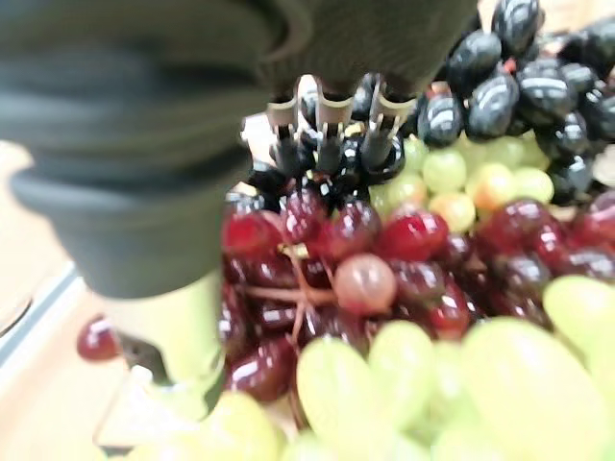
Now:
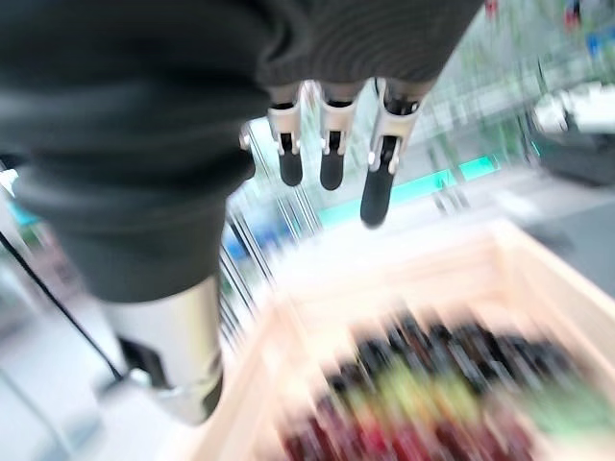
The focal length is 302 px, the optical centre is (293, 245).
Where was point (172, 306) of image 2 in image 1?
on the gripper
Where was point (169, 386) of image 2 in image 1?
on the gripper
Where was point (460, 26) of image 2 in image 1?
on the gripper
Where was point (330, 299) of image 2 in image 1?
hidden
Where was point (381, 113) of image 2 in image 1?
moved
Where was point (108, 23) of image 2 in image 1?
on the gripper
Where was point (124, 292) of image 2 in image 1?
on the gripper
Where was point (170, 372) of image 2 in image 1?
on the gripper
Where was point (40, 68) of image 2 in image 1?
on the gripper
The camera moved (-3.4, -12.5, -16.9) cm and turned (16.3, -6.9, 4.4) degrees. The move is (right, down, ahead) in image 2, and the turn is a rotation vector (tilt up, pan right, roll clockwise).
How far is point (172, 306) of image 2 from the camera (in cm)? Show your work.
Match in image 1: it moves with the camera, so can't triangulate
Estimated depth ~ 7.3 cm
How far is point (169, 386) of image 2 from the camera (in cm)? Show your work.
Match in image 1: it moves with the camera, so can't triangulate
Estimated depth ~ 8.3 cm
